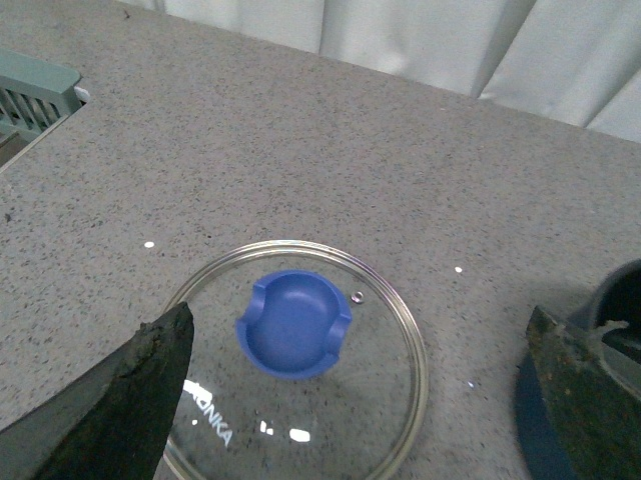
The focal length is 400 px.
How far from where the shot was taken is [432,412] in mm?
237

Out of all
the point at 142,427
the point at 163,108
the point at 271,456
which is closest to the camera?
the point at 142,427

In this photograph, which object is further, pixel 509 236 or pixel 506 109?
pixel 506 109

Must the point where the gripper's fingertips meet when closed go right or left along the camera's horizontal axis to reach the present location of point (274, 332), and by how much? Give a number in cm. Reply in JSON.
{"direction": "left", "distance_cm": 3.3}

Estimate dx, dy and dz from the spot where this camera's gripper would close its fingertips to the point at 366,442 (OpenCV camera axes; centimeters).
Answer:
(1.5, 9.1, 12.0)

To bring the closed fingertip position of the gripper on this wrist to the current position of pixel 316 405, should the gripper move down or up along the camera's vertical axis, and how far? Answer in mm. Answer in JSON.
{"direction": "down", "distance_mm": 73}

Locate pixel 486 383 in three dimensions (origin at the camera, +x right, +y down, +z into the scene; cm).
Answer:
(10.5, 8.7, 25.2)

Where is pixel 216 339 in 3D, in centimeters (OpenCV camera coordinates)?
(-6.4, 5.8, 24.7)

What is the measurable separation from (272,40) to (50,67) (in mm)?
239

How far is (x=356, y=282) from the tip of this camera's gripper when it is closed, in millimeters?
183

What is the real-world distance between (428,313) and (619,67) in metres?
0.346

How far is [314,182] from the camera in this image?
1.124 ft

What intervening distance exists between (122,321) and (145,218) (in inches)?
3.33

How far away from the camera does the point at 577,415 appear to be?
0.268 feet

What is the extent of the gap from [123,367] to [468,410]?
0.731ft

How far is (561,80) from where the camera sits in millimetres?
421

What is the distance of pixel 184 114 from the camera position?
1.241 ft

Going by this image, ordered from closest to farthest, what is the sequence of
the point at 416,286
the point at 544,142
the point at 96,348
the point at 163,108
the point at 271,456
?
the point at 271,456
the point at 96,348
the point at 416,286
the point at 163,108
the point at 544,142

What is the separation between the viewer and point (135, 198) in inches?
12.18

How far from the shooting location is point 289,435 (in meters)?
0.219

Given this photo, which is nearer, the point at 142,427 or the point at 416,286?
the point at 142,427

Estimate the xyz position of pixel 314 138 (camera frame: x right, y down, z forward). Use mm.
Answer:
(-5, -103, 379)

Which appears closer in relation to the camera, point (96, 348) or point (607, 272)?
point (96, 348)

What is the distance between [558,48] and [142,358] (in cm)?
47.2

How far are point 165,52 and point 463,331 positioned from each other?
0.418 metres

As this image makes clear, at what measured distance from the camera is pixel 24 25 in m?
0.442

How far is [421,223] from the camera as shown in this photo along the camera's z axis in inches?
12.98
